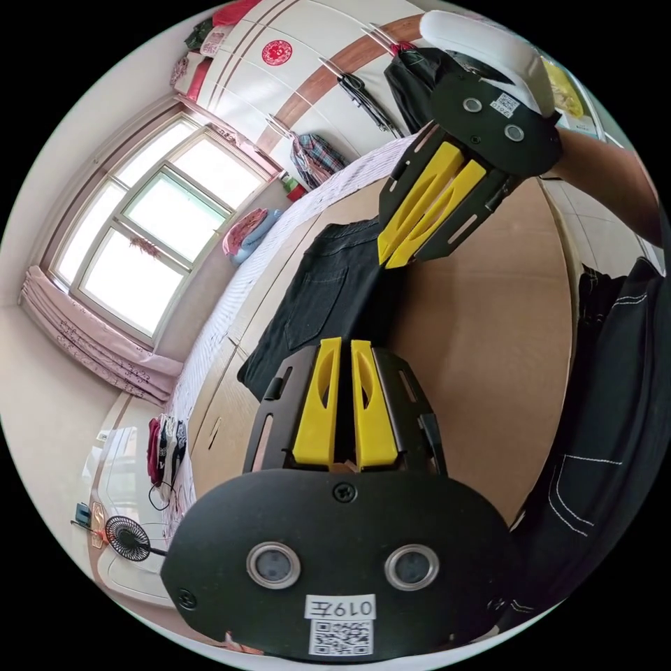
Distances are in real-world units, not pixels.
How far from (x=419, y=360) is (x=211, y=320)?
2127 mm

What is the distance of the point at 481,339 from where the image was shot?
169mm

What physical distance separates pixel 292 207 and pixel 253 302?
59.12 inches

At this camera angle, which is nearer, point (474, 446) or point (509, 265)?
point (474, 446)

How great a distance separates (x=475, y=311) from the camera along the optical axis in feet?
0.605

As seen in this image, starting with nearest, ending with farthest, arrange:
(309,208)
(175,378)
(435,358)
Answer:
(435,358), (309,208), (175,378)

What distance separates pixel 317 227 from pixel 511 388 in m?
0.806

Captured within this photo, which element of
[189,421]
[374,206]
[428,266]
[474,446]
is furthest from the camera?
[189,421]

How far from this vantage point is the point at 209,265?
2.106 m

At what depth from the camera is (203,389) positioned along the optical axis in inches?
31.87

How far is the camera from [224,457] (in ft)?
1.341

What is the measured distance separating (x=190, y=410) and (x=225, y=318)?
2.182ft

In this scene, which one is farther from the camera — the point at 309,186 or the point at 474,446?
the point at 309,186

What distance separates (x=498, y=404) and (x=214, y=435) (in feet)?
2.247

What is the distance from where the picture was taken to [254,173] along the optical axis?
92.58 inches

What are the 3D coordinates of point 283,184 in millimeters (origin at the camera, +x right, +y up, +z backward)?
(-854, 2439, -2449)

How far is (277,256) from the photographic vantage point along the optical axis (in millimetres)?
906

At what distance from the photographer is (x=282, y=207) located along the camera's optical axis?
2.545m

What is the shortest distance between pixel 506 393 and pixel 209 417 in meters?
0.809

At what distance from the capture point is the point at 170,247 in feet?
6.275

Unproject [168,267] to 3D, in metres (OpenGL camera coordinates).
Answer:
(-2.261, 0.971, -1.934)

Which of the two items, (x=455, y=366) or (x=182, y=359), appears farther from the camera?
(x=182, y=359)

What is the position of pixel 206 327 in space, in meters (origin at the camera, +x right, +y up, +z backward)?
(-1.392, 0.138, -1.819)
